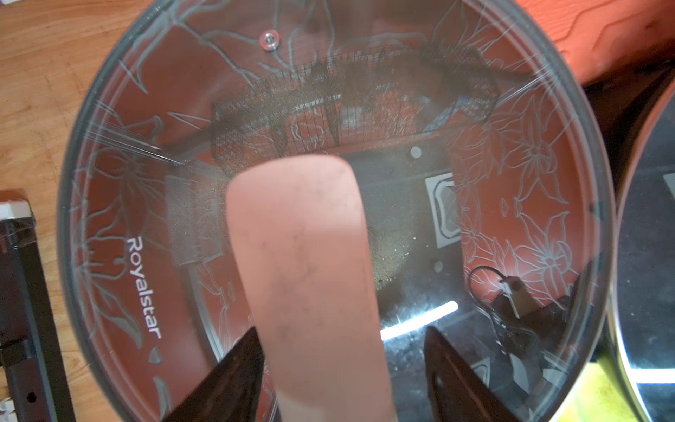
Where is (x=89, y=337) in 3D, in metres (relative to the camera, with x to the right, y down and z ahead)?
(-0.148, 0.073, 0.139)

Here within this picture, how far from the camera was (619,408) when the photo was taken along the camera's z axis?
0.218 metres

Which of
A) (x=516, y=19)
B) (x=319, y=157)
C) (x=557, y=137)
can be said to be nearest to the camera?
(x=319, y=157)

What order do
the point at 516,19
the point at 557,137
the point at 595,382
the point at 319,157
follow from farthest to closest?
the point at 595,382, the point at 557,137, the point at 516,19, the point at 319,157

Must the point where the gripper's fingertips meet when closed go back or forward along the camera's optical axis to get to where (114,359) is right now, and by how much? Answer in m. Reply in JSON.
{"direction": "forward", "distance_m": 0.048}

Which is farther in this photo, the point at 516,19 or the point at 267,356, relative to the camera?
the point at 516,19

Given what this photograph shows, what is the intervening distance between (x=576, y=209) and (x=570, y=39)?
109 millimetres

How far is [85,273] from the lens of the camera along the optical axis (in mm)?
140

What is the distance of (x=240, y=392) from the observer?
0.075 meters

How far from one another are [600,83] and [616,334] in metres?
0.152

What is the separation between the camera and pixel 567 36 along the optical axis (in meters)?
0.157

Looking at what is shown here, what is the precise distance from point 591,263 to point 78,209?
29.8 centimetres

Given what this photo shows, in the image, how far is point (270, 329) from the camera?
0.231 feet

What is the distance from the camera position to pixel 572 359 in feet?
0.436

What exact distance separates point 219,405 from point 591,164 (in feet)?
0.649

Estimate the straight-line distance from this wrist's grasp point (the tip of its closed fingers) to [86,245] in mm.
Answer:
161

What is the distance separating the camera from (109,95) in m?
0.133

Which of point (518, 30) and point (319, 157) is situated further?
point (518, 30)

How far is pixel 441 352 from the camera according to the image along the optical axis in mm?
80

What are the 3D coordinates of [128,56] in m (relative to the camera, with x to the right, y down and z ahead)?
(-0.117, -0.076, 0.130)

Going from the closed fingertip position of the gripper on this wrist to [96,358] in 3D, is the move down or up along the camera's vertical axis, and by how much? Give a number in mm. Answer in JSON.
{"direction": "down", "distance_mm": 35}

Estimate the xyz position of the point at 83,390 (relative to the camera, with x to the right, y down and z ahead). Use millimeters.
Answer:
(-258, 175, 236)

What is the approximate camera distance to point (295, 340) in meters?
0.071

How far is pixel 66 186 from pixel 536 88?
0.263 metres

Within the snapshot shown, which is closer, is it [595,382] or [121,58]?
[121,58]

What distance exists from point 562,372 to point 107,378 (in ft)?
0.869

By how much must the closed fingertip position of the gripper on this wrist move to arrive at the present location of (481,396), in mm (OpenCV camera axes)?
(36, -3, -34)
